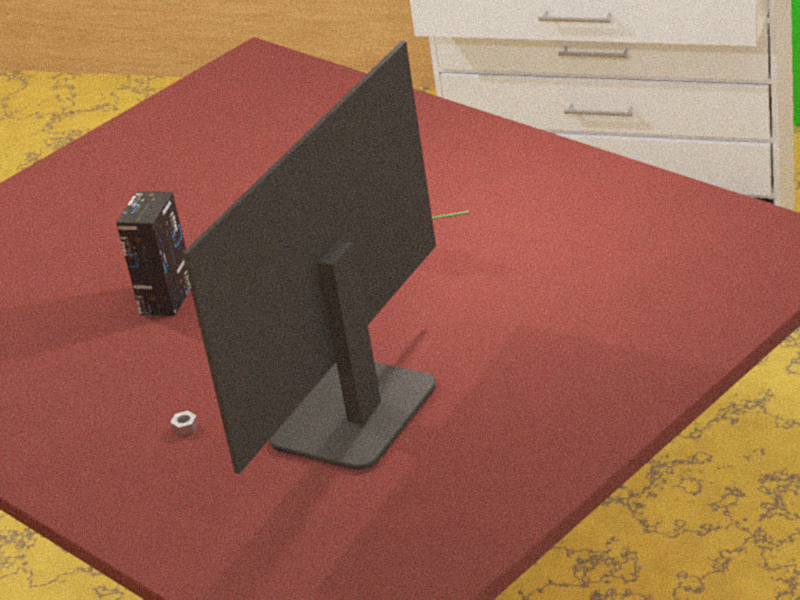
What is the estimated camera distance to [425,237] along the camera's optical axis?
2762mm

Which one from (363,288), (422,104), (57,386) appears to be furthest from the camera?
(422,104)

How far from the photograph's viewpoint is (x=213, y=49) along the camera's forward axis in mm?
5499

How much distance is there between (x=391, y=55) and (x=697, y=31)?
1588mm

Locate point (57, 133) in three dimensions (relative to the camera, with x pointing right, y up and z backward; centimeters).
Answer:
(-98.4, 47.8, -540.5)

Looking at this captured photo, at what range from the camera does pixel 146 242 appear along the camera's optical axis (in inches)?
112.80

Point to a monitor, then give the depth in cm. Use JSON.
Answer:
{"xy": [319, 282], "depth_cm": 251.2}

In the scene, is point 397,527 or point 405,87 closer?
point 397,527

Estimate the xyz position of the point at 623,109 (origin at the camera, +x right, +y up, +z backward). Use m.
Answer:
(0.513, 0.437, -4.322)

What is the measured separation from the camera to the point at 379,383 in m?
2.707

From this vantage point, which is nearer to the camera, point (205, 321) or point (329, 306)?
point (205, 321)

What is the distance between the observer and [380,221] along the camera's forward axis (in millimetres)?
2632

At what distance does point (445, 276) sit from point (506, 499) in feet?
1.791

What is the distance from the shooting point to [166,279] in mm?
2900

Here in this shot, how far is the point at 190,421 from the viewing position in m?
2.681

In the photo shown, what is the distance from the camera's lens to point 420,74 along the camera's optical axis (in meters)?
5.322

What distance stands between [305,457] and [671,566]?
1.236m

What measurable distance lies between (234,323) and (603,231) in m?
0.833
